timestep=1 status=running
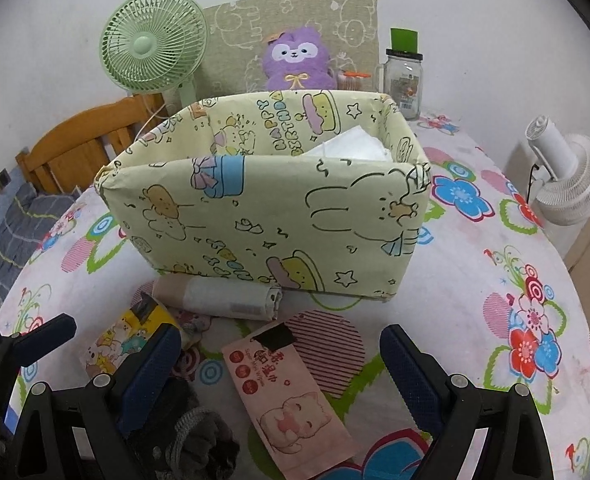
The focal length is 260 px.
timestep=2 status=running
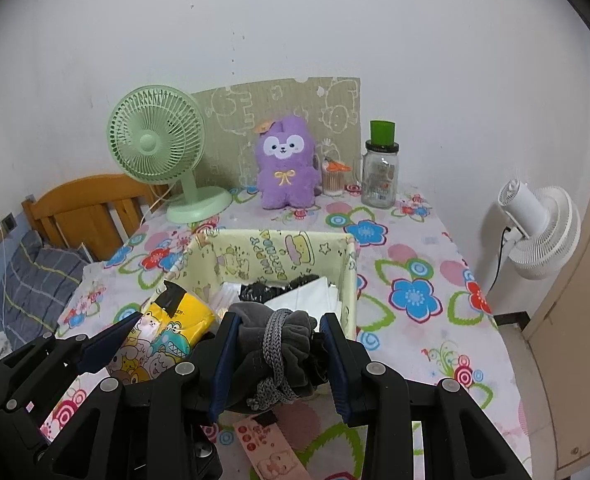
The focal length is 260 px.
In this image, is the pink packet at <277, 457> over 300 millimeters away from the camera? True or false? False
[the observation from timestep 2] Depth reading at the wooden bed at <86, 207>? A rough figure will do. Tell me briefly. Maybe 714 millimeters.
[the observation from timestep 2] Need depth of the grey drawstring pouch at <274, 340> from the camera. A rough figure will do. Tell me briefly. Maybe 92 millimeters.
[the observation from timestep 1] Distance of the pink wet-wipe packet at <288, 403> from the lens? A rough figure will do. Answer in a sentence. It's 110 millimeters away.
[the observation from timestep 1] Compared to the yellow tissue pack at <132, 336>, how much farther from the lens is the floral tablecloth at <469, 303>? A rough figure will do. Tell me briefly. About 26 millimeters further away.
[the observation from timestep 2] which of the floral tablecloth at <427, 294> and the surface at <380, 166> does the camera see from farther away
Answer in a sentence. The surface at <380, 166> is more distant.
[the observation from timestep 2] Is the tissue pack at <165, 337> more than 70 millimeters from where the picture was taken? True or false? True
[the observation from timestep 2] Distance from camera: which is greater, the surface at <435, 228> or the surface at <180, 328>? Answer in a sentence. The surface at <435, 228> is further.
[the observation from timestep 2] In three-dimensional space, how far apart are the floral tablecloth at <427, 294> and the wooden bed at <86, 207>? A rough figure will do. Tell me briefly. approx 1056 millimeters
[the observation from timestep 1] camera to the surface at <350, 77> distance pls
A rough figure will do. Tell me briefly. Approximately 422 millimeters.
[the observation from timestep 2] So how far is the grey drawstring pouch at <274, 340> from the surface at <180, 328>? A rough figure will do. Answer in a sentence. I get 56 millimeters.
